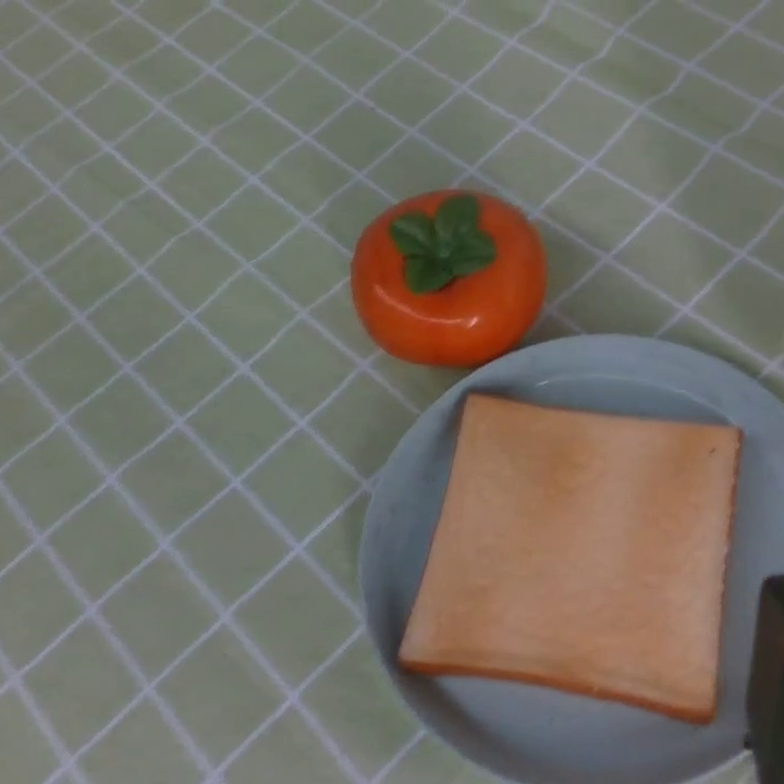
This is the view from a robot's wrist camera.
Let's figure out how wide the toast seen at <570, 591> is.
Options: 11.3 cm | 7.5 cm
11.3 cm
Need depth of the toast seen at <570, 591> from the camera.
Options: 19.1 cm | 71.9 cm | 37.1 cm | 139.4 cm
37.1 cm
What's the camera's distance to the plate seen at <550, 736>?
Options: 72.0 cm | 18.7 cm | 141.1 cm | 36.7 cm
36.7 cm
